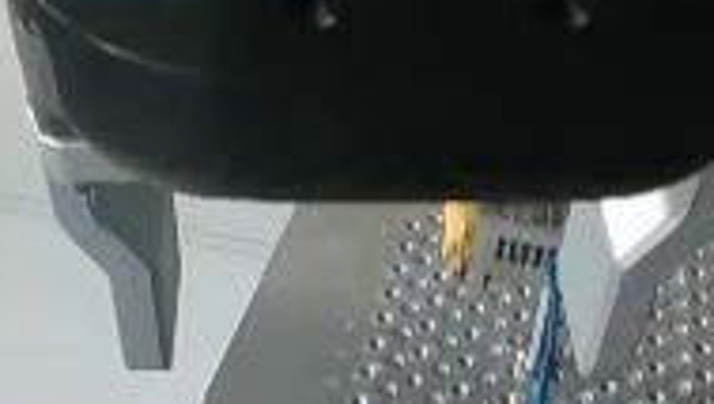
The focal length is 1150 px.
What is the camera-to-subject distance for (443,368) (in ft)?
1.642

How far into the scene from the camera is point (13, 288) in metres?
1.663

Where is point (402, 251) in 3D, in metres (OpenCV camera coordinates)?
(0.023, 0.025, 0.573)

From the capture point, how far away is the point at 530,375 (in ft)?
1.637

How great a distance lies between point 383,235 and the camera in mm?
585

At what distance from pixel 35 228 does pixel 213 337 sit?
39.9 cm

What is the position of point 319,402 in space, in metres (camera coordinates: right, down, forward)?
(-0.016, 0.083, 0.474)

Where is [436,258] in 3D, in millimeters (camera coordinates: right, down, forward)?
(39, 28, 571)

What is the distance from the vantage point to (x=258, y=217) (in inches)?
69.25

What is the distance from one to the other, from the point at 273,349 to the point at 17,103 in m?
1.344

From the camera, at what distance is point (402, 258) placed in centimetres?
56.9

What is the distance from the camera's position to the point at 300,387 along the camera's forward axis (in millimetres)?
481

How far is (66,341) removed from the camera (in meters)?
1.571

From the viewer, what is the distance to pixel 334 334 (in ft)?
1.687
